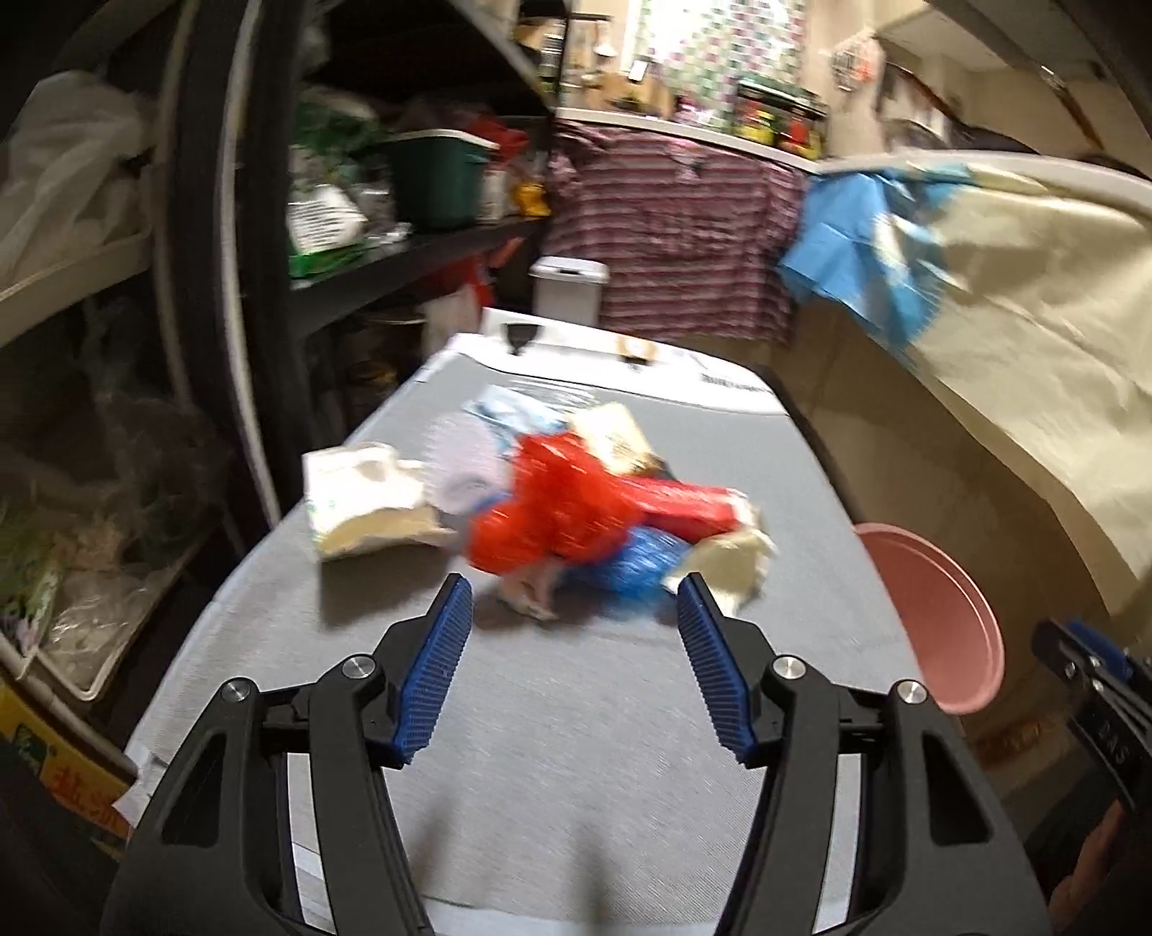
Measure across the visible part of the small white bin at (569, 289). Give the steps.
True size ≈ 18.9 cm
Opposite edges: (533, 282), (603, 296)
Size in pixels = √((603 - 533)² + (296 - 282)²) = 71 px
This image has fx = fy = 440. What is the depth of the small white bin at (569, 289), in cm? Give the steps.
Depth = focal length · true size / size in pixels = 440 · 18.9 / 71 = 117.1 cm
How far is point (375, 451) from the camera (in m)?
0.31
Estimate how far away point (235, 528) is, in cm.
34.6
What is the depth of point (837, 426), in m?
0.93
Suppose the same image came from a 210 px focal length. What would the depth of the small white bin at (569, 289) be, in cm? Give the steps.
Depth = focal length · true size / size in pixels = 210 · 18.9 / 71 = 55.9 cm
